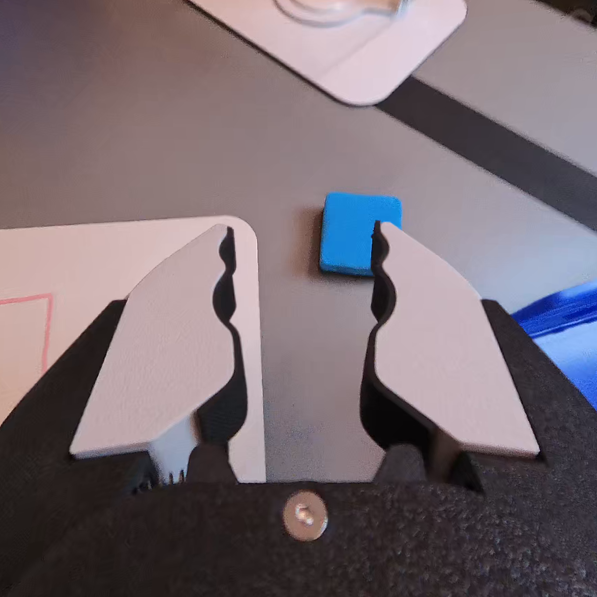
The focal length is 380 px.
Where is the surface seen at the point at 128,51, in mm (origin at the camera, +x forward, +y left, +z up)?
(291, 140, 205)

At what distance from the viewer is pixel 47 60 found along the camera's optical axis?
28.8cm

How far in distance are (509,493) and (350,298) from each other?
183 mm

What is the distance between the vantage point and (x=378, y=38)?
0.291m

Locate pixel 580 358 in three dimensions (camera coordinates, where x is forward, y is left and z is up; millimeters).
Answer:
(229, -170, -34)

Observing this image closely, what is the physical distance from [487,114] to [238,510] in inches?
12.70

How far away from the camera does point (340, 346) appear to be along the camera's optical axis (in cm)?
23.3

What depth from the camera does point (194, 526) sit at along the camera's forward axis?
2.08 inches

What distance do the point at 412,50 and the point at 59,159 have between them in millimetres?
289

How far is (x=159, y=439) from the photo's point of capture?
0.066 metres

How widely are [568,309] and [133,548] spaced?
0.577 feet

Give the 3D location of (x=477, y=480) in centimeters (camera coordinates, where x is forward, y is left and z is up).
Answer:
(6.1, -2.7, -2.7)

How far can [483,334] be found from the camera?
8.3 centimetres

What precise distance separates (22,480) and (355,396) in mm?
182

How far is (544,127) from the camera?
27.4cm

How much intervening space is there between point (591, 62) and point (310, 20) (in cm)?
24.1

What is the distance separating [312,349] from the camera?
232mm

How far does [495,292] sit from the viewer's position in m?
0.241
